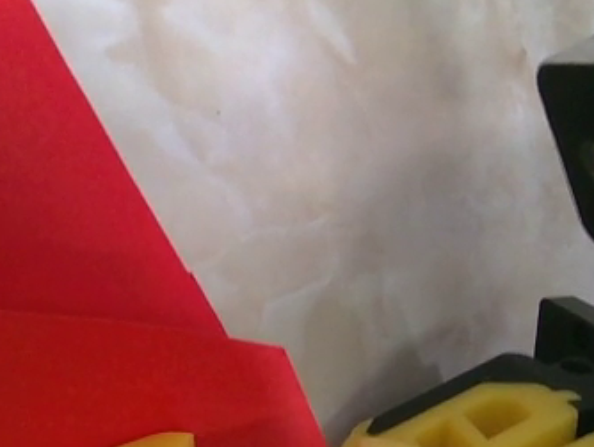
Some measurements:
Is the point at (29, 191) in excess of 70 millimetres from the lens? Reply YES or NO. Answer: YES
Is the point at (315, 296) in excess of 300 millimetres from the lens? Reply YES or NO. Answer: NO
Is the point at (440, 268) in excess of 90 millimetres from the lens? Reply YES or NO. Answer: YES
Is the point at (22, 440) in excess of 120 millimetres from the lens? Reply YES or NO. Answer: NO
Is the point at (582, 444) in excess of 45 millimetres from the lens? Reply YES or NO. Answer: YES
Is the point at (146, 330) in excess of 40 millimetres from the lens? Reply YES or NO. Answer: YES
